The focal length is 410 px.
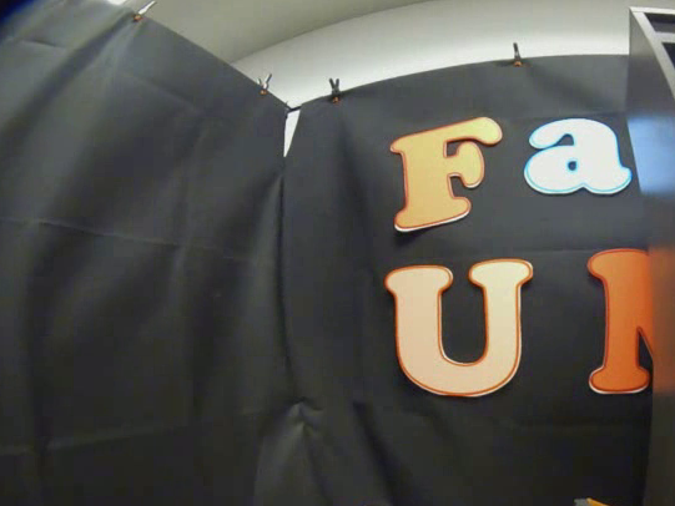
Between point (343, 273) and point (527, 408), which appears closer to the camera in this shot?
point (527, 408)

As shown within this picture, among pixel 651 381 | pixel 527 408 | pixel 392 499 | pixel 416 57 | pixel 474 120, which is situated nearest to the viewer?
pixel 651 381

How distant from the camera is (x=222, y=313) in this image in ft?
2.710

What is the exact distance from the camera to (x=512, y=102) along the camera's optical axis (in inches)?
34.94

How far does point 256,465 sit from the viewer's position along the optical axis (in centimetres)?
73.0

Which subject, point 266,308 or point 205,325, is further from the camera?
point 266,308

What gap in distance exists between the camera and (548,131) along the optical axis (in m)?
0.799

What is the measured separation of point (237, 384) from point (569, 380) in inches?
26.35

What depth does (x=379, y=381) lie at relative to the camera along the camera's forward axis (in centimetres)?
85.8

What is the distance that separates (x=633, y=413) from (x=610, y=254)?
345mm

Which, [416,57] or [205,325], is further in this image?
[416,57]

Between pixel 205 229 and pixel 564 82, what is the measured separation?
37.08 inches

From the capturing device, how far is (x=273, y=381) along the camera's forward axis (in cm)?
86.2

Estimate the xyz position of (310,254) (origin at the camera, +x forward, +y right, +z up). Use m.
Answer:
(0.999, -0.069, -0.004)

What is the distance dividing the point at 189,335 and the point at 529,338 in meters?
0.665

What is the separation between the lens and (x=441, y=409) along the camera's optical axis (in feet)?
2.455

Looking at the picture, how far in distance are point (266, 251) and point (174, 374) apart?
41.4 cm

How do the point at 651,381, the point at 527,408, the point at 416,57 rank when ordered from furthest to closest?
the point at 416,57 > the point at 527,408 > the point at 651,381

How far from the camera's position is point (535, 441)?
1.988 feet

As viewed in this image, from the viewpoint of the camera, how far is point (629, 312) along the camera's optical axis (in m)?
0.555

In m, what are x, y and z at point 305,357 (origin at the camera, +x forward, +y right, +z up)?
(0.918, -0.084, -0.272)

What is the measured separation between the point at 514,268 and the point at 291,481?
722mm

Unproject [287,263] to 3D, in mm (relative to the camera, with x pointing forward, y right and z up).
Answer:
(1009, -127, -26)
